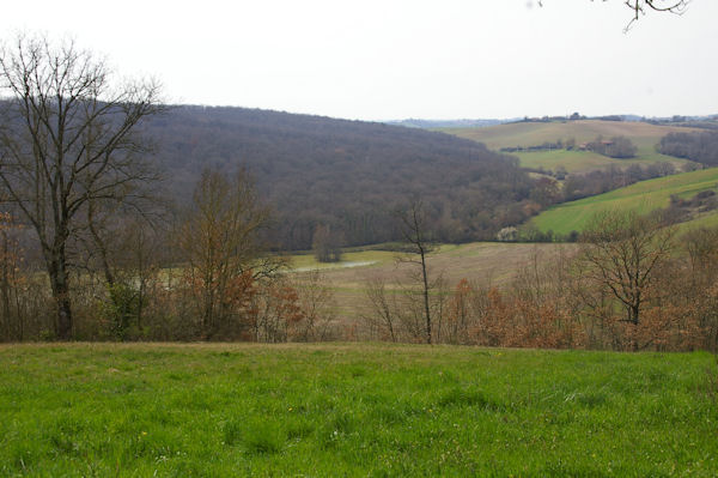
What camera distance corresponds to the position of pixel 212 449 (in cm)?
511

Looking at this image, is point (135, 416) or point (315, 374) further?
point (315, 374)

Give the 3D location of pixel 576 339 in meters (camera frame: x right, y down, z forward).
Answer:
(17.23, 7.98, 34.25)

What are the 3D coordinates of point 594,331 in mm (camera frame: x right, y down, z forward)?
(21552, 8445, 39562)

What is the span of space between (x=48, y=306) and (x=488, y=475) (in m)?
28.5

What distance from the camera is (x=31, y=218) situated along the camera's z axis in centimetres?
2317

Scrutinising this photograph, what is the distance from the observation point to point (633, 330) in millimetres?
31391

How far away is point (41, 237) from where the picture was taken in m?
23.5

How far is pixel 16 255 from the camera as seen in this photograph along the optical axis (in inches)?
959

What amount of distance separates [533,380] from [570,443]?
3.51 m

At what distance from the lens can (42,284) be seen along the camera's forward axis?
25.9m

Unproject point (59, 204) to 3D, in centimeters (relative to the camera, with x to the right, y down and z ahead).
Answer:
(-1719, -199, 2475)

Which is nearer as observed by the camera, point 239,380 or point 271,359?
point 239,380

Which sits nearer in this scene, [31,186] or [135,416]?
[135,416]

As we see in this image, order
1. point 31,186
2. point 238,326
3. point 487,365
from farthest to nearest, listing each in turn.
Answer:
1. point 238,326
2. point 31,186
3. point 487,365

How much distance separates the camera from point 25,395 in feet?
24.8

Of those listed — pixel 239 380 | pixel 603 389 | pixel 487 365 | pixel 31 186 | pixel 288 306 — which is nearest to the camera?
pixel 603 389

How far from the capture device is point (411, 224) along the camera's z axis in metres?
40.5

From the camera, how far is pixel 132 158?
997 inches

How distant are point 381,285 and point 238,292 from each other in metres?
23.2

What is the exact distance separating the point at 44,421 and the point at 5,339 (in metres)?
23.6

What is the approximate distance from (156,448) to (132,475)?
0.99 m

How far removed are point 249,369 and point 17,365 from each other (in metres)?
6.39
